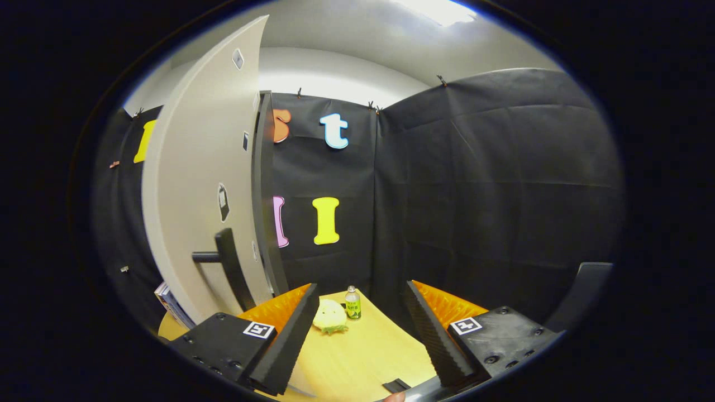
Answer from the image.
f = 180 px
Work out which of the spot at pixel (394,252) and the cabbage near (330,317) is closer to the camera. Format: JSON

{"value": "cabbage near (330,317)"}

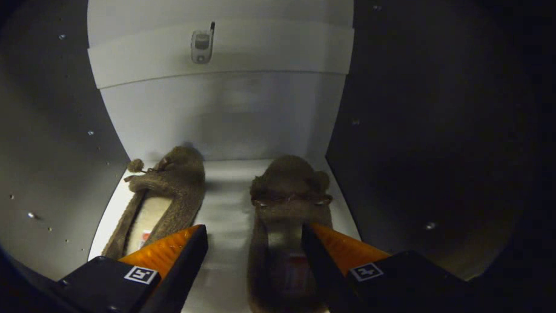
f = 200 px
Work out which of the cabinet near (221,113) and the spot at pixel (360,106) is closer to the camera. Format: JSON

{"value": "spot at pixel (360,106)"}

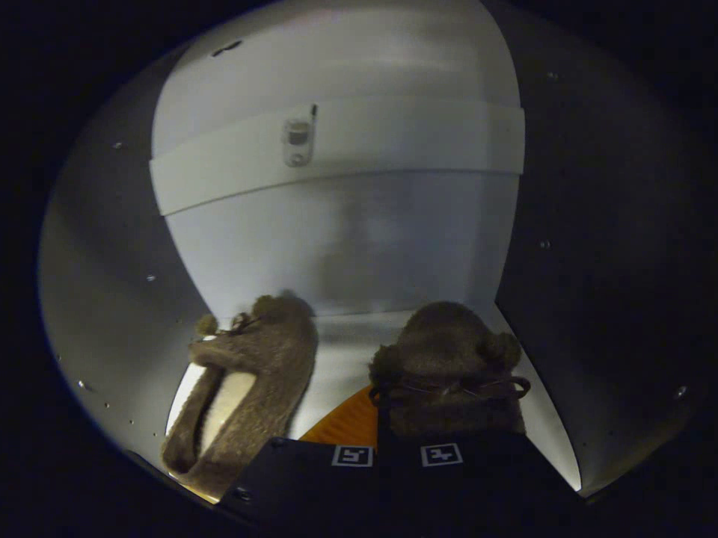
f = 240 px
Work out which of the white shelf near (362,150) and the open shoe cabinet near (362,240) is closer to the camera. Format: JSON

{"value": "white shelf"}

